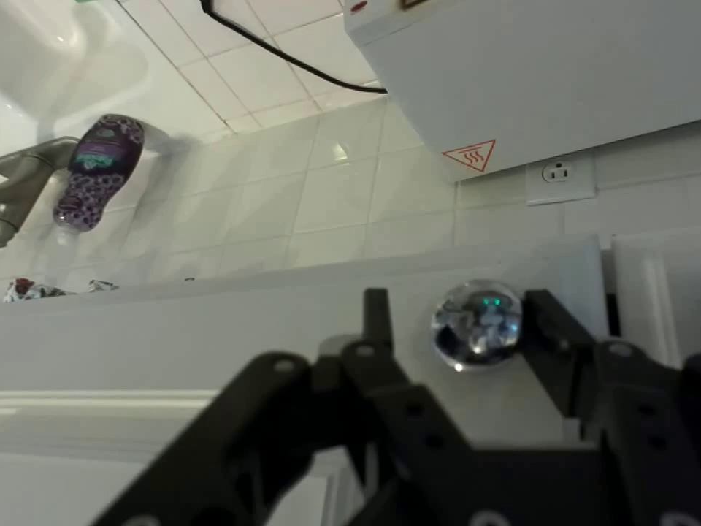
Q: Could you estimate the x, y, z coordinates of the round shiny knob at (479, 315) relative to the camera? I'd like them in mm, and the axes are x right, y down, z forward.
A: 38, 17, 175
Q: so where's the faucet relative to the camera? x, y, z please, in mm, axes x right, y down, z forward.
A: -637, -187, 1019
